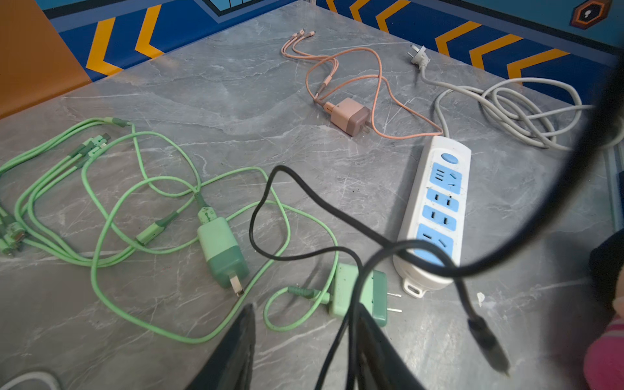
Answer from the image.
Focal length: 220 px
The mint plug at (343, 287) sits 186mm from the camera.
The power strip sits 227mm from the camera.
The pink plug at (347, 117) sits 309mm from the camera.
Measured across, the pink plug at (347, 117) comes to 48mm.
